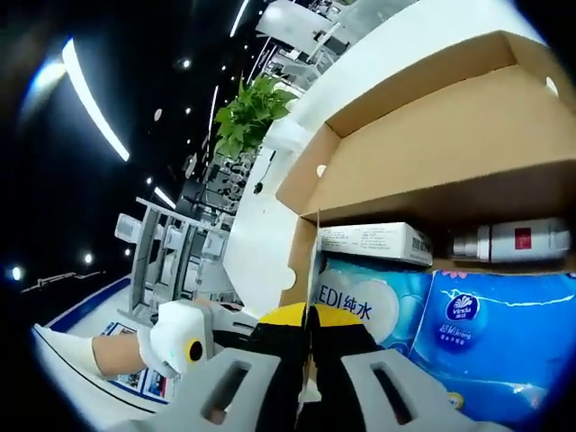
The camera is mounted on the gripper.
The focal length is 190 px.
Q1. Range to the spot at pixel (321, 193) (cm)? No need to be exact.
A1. 22 centimeters

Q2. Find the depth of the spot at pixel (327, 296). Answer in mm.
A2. 186 millimeters

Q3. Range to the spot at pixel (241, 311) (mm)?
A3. 181 millimeters

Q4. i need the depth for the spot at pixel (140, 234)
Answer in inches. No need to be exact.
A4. 61 inches

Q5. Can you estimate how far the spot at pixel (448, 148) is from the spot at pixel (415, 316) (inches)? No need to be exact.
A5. 5 inches

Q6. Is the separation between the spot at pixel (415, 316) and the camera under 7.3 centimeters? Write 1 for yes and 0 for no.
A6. 0

